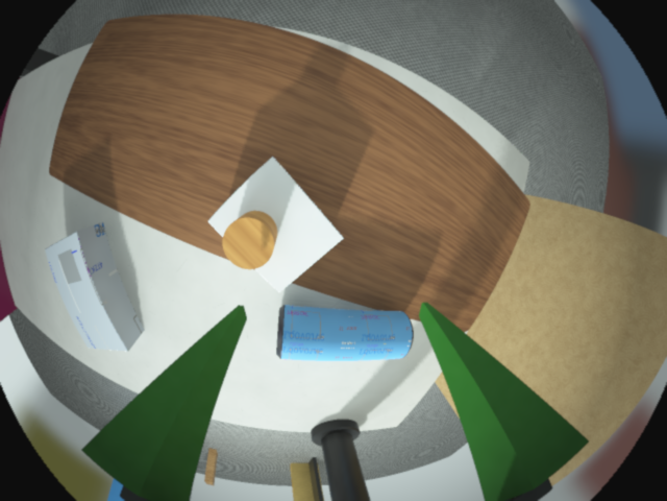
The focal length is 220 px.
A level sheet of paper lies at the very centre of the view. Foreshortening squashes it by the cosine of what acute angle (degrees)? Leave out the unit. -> 21
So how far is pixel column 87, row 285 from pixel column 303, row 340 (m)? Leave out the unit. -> 0.243
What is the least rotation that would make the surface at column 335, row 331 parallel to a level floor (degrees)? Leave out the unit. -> 46
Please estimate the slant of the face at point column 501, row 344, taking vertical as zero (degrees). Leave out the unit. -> 0
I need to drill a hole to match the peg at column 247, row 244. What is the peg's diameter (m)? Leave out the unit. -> 0.031
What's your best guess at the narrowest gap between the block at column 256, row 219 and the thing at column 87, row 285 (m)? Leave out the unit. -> 0.162
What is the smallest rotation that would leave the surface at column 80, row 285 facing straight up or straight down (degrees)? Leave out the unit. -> 0
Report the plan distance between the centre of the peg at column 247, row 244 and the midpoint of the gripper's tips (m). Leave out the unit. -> 0.056
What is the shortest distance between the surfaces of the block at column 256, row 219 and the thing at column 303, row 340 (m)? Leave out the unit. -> 0.027
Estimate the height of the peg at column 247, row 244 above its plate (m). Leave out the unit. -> 0.030
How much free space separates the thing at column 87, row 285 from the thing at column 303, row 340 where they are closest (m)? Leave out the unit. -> 0.183
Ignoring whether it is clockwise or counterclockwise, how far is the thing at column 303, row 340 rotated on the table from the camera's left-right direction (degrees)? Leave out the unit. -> 11
